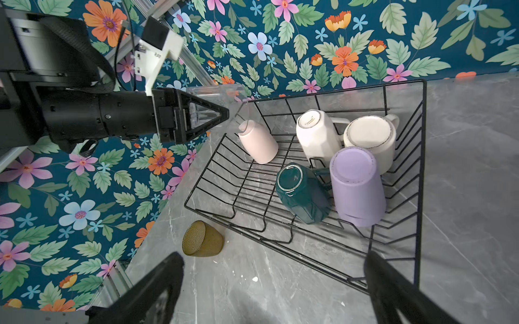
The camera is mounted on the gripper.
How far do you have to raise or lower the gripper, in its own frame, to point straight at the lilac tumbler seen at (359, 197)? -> The gripper's vertical error to the lilac tumbler seen at (359, 197), expressed in its own frame, is 7.3 centimeters down.
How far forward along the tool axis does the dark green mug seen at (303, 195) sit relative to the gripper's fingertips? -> 17.8 centimeters from the fingertips.
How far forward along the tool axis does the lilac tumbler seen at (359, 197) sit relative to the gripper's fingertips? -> 14.4 centimeters from the fingertips.
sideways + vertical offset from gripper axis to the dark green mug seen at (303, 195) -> Go 5.7 centimeters to the right and 9.5 centimeters down.
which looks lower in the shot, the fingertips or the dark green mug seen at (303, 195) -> The fingertips are lower in the shot.
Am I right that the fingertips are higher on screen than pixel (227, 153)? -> No.
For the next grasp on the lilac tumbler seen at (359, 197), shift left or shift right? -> For the lilac tumbler seen at (359, 197), it's right.
